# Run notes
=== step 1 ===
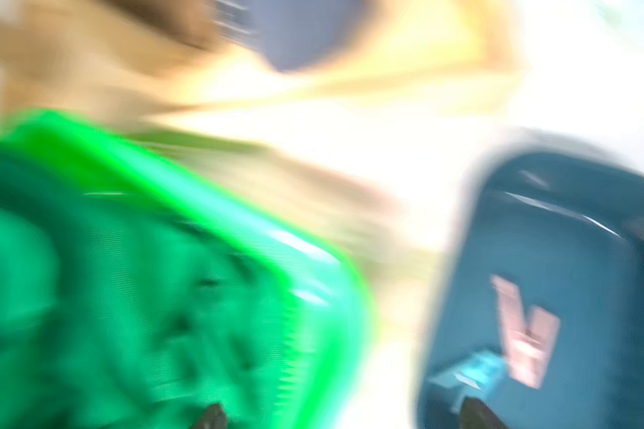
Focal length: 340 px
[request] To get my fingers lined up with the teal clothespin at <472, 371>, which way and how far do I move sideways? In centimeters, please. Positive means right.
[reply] 11.3
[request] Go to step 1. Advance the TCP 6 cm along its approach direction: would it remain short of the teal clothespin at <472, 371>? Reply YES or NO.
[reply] YES
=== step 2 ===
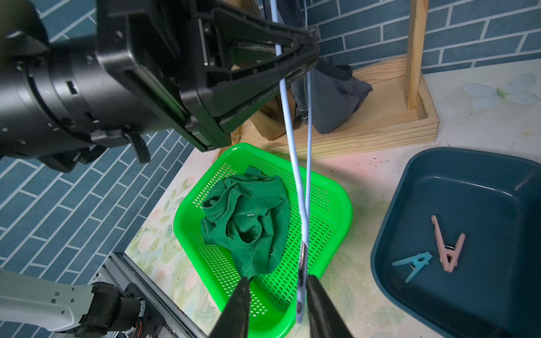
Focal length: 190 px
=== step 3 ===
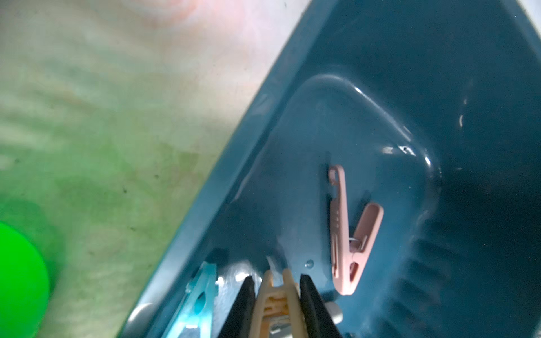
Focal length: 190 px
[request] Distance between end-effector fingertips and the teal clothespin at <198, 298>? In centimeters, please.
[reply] 4.1
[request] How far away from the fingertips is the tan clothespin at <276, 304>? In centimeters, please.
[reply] 1.4
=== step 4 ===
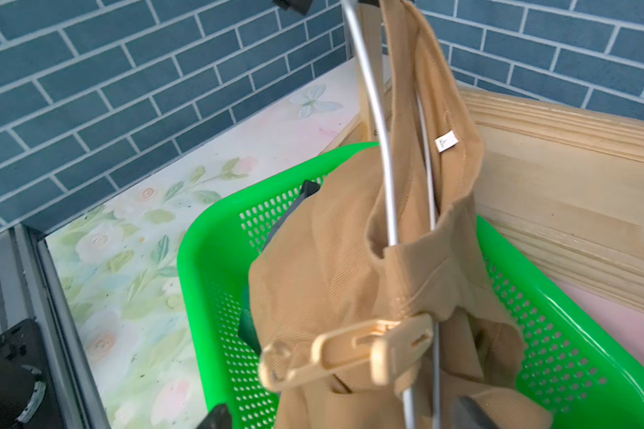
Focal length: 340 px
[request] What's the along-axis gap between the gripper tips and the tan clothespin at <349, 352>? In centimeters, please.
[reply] 2.9
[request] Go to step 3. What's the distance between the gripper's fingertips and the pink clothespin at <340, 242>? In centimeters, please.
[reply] 5.0
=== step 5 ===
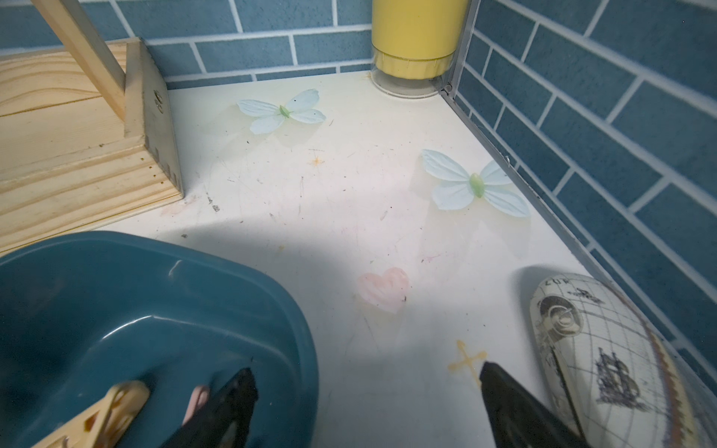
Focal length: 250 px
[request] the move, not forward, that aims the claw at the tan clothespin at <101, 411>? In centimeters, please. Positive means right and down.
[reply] (-12.9, 4.1)
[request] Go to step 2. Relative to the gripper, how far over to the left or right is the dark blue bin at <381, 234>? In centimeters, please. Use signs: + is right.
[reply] 15.6
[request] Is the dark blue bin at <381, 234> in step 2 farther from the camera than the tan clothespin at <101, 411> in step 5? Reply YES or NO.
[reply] YES
